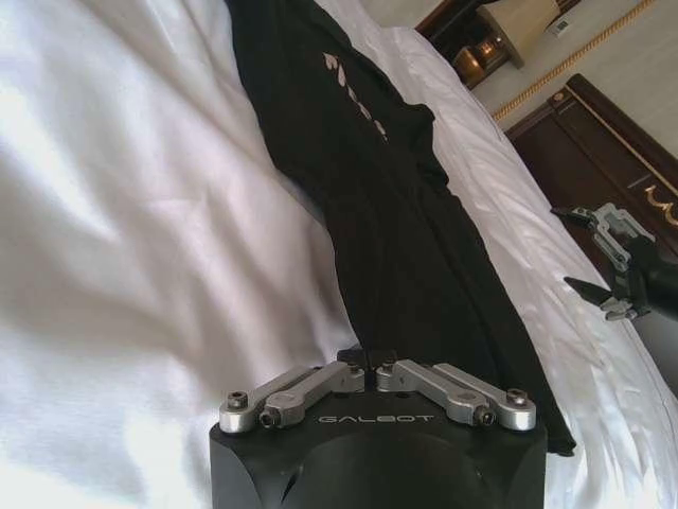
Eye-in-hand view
foreground pick, the shirt at 404,211 vs point 626,65 ... the shirt at 404,211
point 154,267 depth ... 170 mm
point 177,284 depth value ... 174 mm
camera range to point 222,100 ... 269 mm
viewer distance to point 537,30 ... 2354 mm
